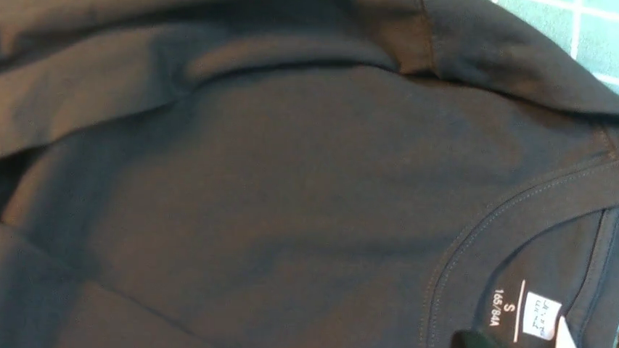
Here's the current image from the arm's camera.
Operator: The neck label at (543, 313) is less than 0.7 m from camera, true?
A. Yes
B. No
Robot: A
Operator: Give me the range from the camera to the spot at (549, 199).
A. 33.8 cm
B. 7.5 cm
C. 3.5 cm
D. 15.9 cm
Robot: A
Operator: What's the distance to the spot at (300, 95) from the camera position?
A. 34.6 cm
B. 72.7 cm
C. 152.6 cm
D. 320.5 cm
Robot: A
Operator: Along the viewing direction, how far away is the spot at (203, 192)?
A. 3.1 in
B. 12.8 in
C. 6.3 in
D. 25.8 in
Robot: B
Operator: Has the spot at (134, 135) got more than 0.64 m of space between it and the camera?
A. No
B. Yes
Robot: A
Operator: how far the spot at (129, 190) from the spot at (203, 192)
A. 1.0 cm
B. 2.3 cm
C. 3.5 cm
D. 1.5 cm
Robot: C
